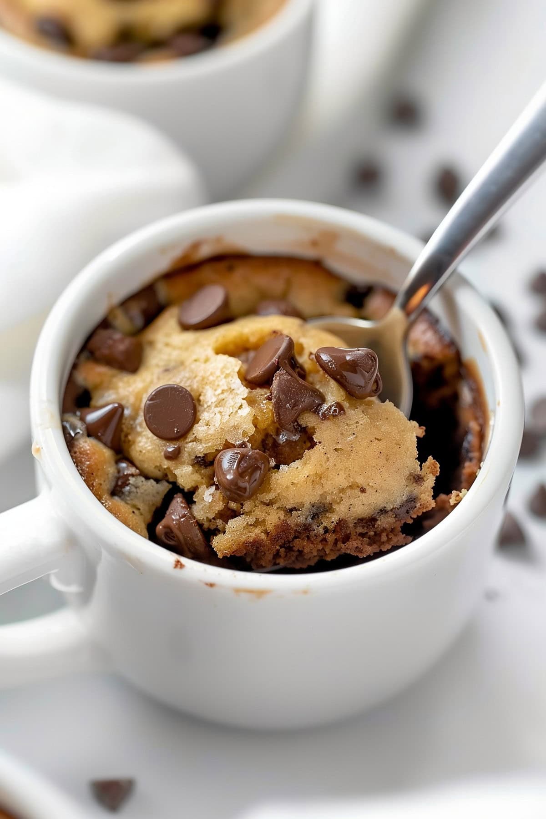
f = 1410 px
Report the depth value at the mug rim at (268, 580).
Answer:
21.8 centimetres
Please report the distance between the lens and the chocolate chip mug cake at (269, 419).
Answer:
23.3 centimetres
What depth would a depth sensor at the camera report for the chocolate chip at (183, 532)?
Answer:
22.7 centimetres
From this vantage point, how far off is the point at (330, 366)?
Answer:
23.0 centimetres
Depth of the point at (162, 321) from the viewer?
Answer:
25.9 centimetres
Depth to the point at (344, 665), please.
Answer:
23.4 centimetres
